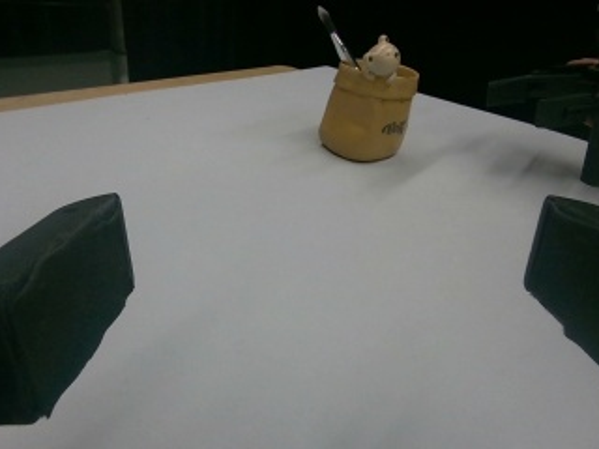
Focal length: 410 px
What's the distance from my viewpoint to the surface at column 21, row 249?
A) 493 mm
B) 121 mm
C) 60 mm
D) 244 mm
C) 60 mm
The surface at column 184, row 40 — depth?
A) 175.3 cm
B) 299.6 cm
A) 175.3 cm
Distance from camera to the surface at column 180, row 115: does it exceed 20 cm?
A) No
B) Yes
B) Yes
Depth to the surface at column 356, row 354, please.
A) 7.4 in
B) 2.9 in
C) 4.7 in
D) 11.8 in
A) 7.4 in
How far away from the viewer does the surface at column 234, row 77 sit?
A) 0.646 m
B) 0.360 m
A) 0.646 m
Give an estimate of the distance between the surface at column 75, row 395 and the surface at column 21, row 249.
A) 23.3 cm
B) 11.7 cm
B) 11.7 cm
